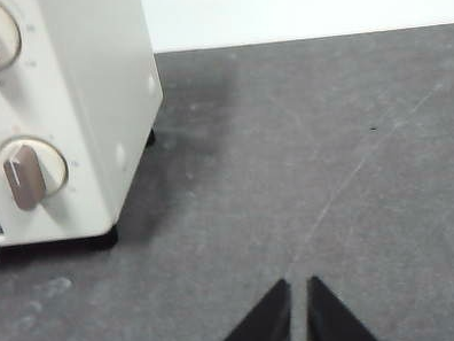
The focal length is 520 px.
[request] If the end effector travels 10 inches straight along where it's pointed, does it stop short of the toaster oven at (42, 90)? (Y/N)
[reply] N
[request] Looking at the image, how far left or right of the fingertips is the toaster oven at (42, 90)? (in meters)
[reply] 0.129 meters to the left
